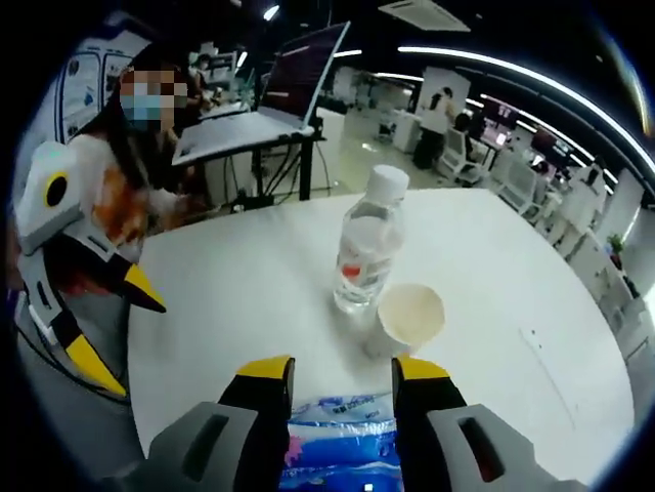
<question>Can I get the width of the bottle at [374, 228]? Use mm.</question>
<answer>58 millimetres</answer>
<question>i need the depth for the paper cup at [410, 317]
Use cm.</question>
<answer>19.4 centimetres</answer>
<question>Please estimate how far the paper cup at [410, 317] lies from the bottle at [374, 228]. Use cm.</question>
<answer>9.2 centimetres</answer>
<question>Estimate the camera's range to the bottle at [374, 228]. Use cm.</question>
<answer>18.2 centimetres</answer>
